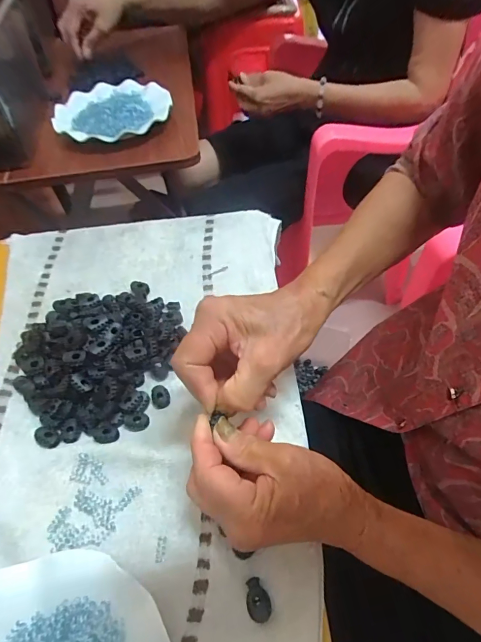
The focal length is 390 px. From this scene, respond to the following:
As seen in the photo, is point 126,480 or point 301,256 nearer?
point 126,480

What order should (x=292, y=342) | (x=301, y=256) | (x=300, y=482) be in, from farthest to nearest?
1. (x=301, y=256)
2. (x=292, y=342)
3. (x=300, y=482)

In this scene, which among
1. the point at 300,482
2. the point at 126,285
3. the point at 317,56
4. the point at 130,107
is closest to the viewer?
the point at 300,482

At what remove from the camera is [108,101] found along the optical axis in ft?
2.292

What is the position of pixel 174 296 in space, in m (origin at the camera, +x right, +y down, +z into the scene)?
(-0.075, -0.024, 0.470)

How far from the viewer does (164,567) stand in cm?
28.4

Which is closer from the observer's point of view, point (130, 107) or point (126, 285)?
point (126, 285)

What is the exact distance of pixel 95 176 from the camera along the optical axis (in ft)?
2.067

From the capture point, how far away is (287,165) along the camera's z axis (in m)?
0.814

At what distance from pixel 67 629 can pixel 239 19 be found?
1286 mm

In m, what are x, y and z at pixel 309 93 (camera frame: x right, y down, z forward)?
(0.128, -0.402, 0.754)

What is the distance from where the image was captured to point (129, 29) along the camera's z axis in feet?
2.876

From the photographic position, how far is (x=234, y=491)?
0.232 metres

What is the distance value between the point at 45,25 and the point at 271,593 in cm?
123.1

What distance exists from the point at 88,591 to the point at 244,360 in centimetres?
20.0

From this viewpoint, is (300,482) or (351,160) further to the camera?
(351,160)

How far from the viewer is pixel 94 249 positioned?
541mm

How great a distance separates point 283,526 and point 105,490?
17.8cm

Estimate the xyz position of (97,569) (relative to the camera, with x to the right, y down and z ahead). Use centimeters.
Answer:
(-10.4, 18.2, 27.2)

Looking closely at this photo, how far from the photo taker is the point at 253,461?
0.252 metres

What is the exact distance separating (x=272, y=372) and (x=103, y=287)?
1.003 ft

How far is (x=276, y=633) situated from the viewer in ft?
0.813

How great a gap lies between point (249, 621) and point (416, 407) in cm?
21.0
